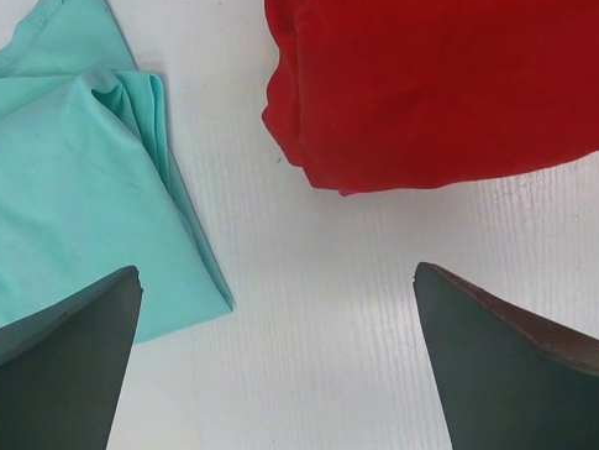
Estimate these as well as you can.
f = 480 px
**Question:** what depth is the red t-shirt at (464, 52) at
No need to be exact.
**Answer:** Maybe 8 in.

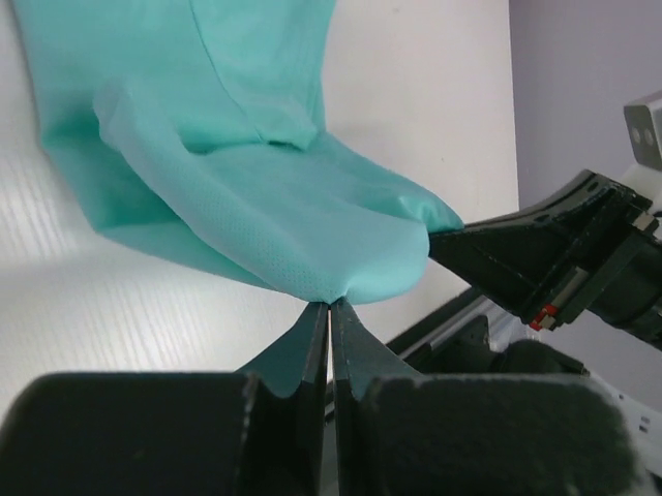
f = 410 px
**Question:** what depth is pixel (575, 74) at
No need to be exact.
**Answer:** Maybe 23 in.

